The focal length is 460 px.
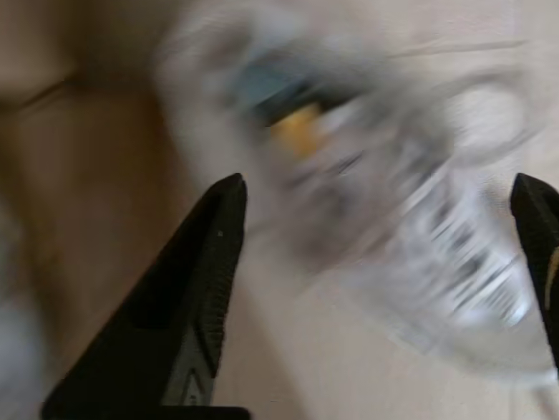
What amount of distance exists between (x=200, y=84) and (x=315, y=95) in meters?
0.068

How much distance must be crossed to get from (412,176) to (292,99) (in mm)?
91

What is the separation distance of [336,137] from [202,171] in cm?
8.6

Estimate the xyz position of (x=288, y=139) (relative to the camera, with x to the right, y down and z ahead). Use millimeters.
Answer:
(6, -44, 289)

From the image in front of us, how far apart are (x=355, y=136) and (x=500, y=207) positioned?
0.369 ft

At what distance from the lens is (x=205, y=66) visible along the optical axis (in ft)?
0.904

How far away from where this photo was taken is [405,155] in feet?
0.947

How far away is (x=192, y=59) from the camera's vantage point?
27.4cm

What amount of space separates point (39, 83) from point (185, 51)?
3.26 inches

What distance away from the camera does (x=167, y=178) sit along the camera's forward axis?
0.985 feet

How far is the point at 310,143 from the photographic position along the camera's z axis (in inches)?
11.38

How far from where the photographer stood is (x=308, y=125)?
286mm

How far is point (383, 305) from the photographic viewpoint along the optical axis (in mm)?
324

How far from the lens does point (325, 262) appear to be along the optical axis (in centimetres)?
31.6

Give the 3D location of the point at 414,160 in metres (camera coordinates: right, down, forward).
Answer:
(0.087, -0.032, 0.289)

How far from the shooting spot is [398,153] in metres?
0.289

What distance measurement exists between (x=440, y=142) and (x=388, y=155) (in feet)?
0.116

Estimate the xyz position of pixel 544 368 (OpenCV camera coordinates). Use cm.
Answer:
(20.6, 12.4, 33.5)
